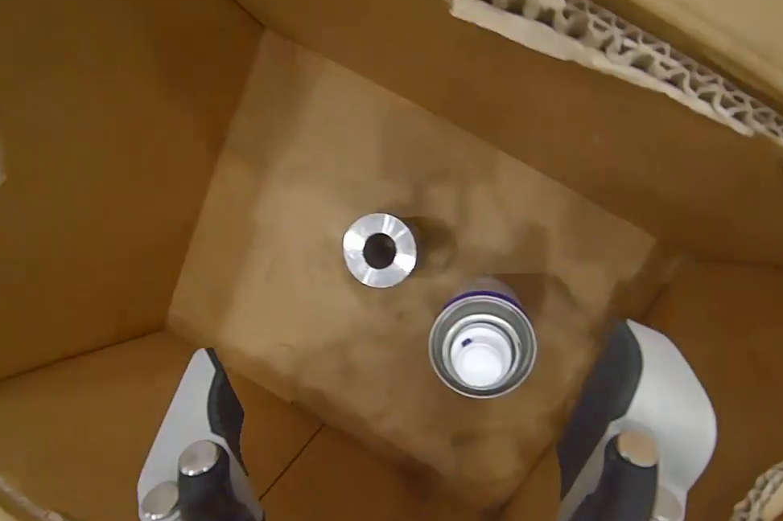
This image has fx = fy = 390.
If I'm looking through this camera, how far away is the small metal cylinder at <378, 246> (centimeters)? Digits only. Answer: 22.8
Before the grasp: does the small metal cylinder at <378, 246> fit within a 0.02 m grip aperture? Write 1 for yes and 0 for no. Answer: 0
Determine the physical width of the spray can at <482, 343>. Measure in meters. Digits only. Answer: 0.044
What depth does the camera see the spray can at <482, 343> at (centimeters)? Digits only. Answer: 15.7
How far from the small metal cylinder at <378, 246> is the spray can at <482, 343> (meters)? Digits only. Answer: 0.101
